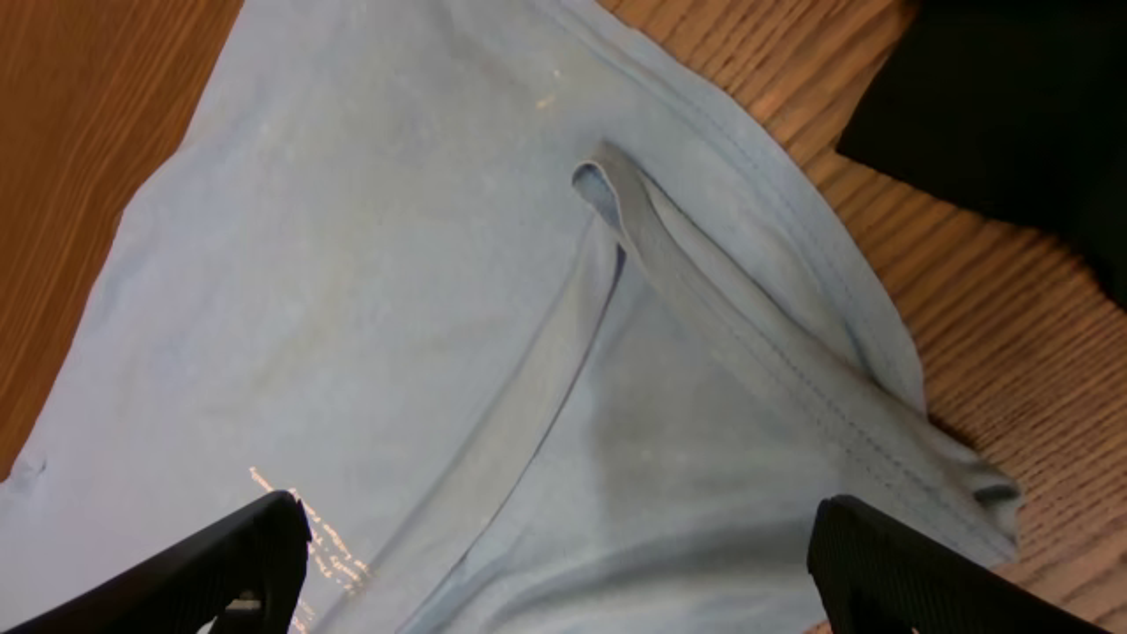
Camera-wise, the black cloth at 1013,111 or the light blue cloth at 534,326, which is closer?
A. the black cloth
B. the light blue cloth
A.

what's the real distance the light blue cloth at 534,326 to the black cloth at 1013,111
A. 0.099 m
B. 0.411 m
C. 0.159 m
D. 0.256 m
C.

